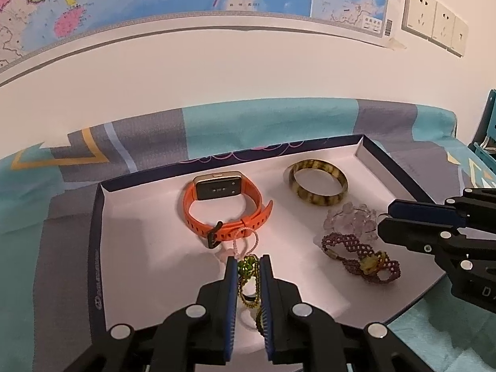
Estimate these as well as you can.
To drag the white-floored tray at <155, 264> toward the centre of the photo, which way should it be pulled, left or right? right
Which way should the gripper drift, right or left, to steer clear of the white-floored tray at <155, 264>? right
